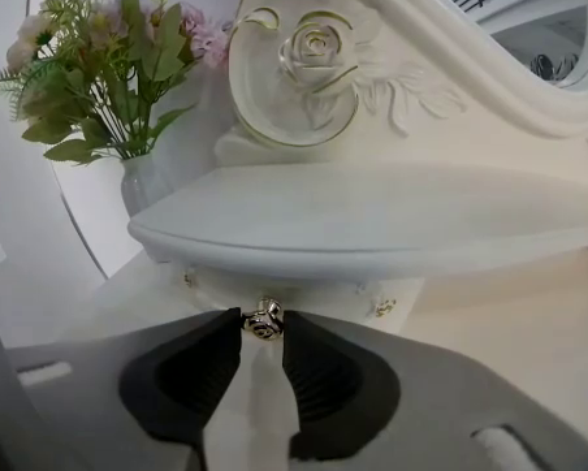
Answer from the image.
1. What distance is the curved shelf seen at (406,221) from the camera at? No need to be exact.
88 mm
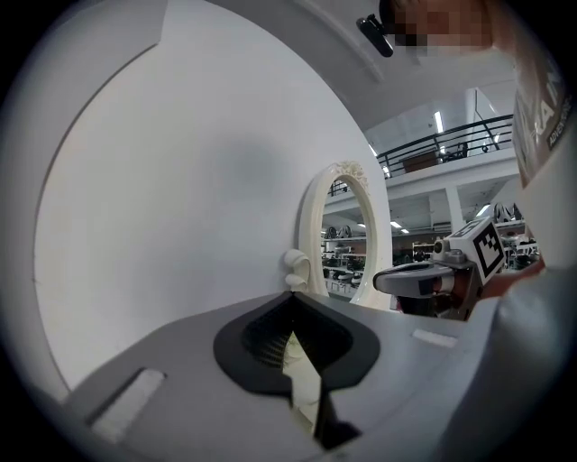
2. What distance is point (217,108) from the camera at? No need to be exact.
294 mm
